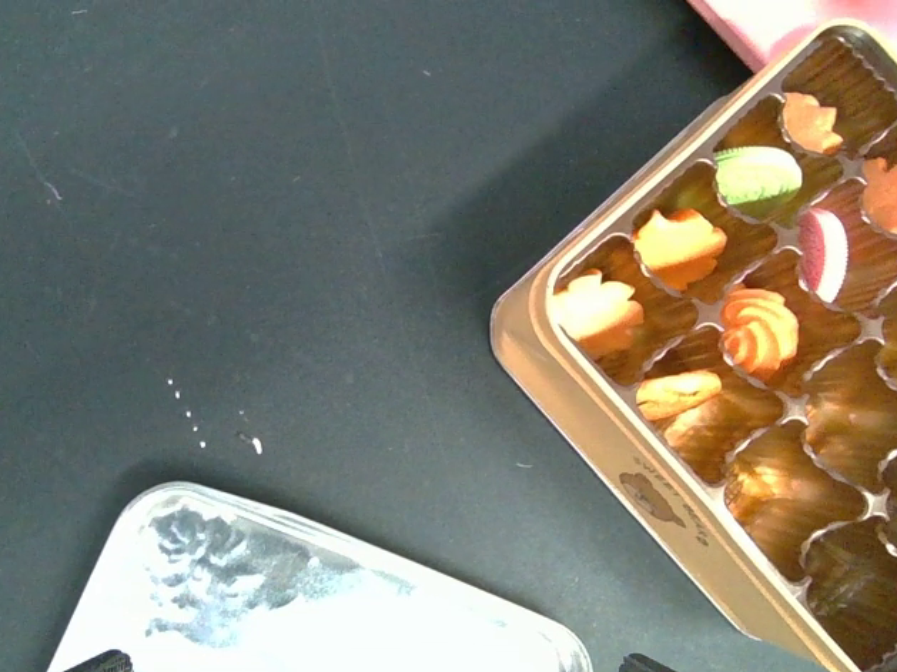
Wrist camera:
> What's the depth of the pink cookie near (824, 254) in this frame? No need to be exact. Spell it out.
twenty-three centimetres
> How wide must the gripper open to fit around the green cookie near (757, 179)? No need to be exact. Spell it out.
two centimetres
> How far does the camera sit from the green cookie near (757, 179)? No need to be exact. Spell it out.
twenty-three centimetres
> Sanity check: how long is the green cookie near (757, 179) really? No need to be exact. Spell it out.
three centimetres
